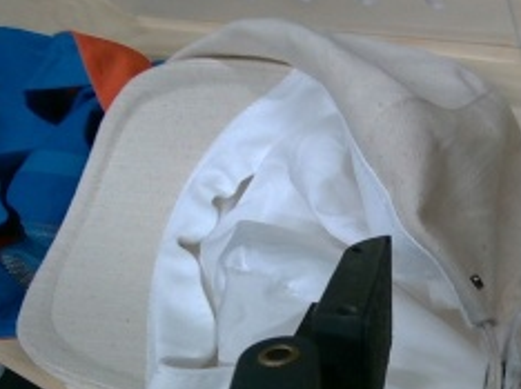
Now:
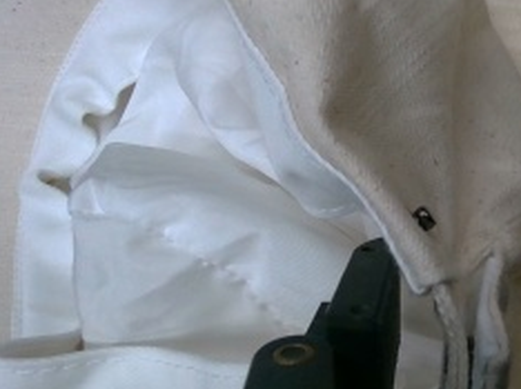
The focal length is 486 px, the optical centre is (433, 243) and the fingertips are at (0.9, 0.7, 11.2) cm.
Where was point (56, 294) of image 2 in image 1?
[180, 331]
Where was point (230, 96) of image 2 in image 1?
[330, 191]
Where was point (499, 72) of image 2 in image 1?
out of view
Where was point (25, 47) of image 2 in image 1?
[177, 147]
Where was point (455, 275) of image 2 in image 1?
[495, 320]
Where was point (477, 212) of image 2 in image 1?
[510, 282]
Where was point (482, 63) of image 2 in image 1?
[517, 177]
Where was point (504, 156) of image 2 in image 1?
out of view
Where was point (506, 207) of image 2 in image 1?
out of view
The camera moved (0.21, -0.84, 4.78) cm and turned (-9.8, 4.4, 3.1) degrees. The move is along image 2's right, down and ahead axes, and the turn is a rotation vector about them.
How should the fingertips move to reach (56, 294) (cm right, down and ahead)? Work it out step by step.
Match in image 1: (180, 331)
Lens distortion: small
With the camera's turn undone = (180, 331) rotated by (9.8, -4.4, -3.1) degrees = (139, 264)
Shift in x = 139 - 56 = 83 px
Pixels from centre = 139 - 433 = -294 px
Depth = (focal length × move right - pixels from centre × move ahead) / shift = (486 × 0.21 - (-294) × 4.78) / 83 = (102.06 - (-1405.32)) / 83 = 1507.38 / 83 = 18.2 cm
Right of the camera ≈ -14.3 cm
Down from the camera ≈ 1.9 cm
From the fingertips = (right, down, depth) - fingertips = (-14.3, 1.9, 18.2) - (0.9, 0.7, 11.2) = (-15.2, 1.2, 7.0) cm
Would the fingertips close on that exact spot? no
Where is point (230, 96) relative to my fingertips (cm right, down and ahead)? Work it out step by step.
Match in image 1: (330, 191)
Lens distortion: small
With the camera's turn undone = (330, 191) rotated by (9.8, -4.4, -3.1) degrees = (281, 110)
Shift in x = 281 - 230 = 51 px
Pixels from centre = 281 - 433 = -152 px
Depth = (focal length × move right - pixels from centre × move ahead) / shift = (486 × 0.21 - (-152) × 4.78) / 51 = (102.06 - (-726.56)) / 51 = 828.62 / 51 = 16.2 cm
Right of the camera = (x - centre x) × depth / focal length = (230 - 433) × 16.2 / 486 = -6.8 cm
Down from the camera = (y - centre y) × depth / focal length = (96 - 243) × 16.2 / 486 = -4.9 cm
From the fingertips = (right, down, depth) - fingertips = (-6.8, -4.9, 16.2) - (0.9, 0.7, 11.2) = (-7.7, -5.6, 5.0) cm
Would the fingertips close on that exact spot? no
